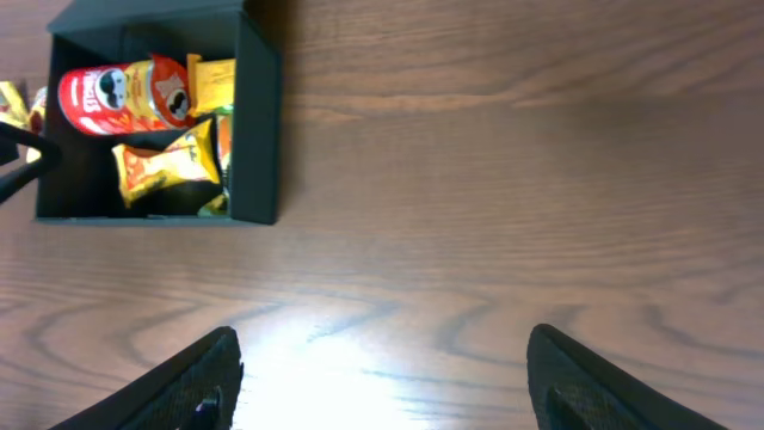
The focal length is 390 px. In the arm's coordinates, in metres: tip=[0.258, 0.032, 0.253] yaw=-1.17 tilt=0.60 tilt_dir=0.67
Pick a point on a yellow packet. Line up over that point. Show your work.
Yellow packet: pixel (152, 169)
Spot straight below the gripper: (431, 293)
Offset right in the picture ≈ -0.263 m
Offset up in the picture ≈ 0.115 m
Picture right, in the arm's axes = (cos(yaw), sin(yaw)) = (cos(-1.17), sin(-1.17)) = (0.390, -0.921)
Picture up, in the arm's axes = (-sin(yaw), cos(yaw)) = (0.921, 0.390)
Move = offset right × picture right + offset up × picture up = -0.263 × (0.390, -0.921) + 0.115 × (0.921, 0.390) = (0.003, 0.287) m
New position = tip + move = (0.258, 0.032) + (0.003, 0.287) = (0.261, 0.319) m
Length of the move = √(0.003² + 0.287²) = 0.287 m
Lined up to begin with (within 0.02 m)? 0.287 ≥ 0.02, so no
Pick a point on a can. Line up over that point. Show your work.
Can: pixel (123, 99)
Spot straight below the gripper: (431, 293)
Offset right in the picture ≈ -0.273 m
Offset up in the picture ≈ 0.172 m
Picture right, in the arm's axes = (cos(yaw), sin(yaw)) = (cos(-1.17), sin(-1.17)) = (0.390, -0.921)
Picture up, in the arm's axes = (-sin(yaw), cos(yaw)) = (0.921, 0.390)
Move = offset right × picture right + offset up × picture up = -0.273 × (0.390, -0.921) + 0.172 × (0.921, 0.390) = (0.052, 0.319) m
New position = tip + move = (0.258, 0.032) + (0.052, 0.319) = (0.310, 0.351) m
Length of the move = √(0.052² + 0.319²) = 0.323 m
Lined up to begin with (within 0.02 m)? 0.323 ≥ 0.02, so no
